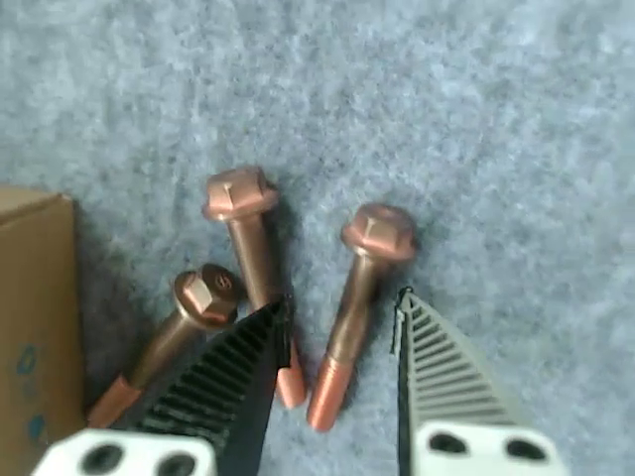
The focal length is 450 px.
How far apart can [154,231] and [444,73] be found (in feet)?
0.296

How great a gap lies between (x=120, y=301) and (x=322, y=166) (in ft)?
0.251

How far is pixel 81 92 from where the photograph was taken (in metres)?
0.121

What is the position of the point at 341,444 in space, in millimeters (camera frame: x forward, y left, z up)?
(149, -8, -69)

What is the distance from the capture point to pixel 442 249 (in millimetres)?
124

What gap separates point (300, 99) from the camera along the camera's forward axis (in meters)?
0.116

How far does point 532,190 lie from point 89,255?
12.7 centimetres

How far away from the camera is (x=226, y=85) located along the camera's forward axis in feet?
0.382

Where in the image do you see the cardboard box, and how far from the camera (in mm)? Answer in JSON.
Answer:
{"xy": [35, 316], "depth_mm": 120}

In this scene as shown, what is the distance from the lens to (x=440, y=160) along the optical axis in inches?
4.61

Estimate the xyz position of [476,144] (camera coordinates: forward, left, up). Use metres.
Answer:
(0.115, -0.041, 0.024)

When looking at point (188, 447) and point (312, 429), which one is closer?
point (188, 447)

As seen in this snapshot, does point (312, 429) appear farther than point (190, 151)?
Yes

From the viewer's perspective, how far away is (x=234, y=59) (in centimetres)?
11.4

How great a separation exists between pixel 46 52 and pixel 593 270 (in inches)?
6.20

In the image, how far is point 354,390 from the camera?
142 millimetres

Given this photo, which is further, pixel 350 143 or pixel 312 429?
pixel 312 429

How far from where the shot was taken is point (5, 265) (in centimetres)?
10.7
